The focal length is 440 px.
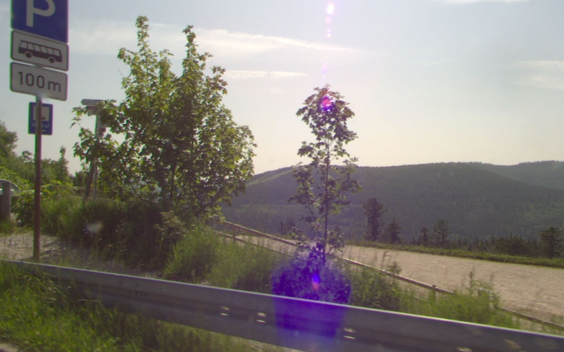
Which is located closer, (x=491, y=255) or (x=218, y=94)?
(x=218, y=94)

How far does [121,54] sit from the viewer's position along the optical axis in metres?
9.50

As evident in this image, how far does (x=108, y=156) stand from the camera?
9.18m

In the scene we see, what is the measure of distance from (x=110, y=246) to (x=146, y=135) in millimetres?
2020

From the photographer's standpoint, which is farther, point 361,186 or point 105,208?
point 105,208

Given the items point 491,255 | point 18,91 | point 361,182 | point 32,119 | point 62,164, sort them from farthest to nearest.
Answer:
point 491,255
point 62,164
point 32,119
point 361,182
point 18,91

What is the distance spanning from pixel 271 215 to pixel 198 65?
5504 millimetres

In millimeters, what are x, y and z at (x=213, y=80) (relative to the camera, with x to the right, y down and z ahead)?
(-1570, -2127, 10290)

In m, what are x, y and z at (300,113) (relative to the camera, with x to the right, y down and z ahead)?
(0.36, -1.12, 8.23)

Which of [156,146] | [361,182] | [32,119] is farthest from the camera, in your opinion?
[32,119]

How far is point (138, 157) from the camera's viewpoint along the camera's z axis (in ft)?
32.6

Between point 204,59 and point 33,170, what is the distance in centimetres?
3570

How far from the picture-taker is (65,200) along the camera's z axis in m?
12.0

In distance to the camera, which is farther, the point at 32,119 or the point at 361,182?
the point at 32,119

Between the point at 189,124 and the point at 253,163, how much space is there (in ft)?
7.12

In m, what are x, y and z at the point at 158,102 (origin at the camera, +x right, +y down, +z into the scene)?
(-2.29, -1.32, 8.42)

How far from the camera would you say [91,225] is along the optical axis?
30.9 feet

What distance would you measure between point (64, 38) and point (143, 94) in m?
3.12

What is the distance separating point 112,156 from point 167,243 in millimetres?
2903

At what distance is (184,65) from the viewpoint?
10185mm

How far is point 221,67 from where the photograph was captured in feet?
33.9

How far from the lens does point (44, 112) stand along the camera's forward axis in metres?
13.6

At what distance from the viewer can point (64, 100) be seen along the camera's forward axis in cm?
537
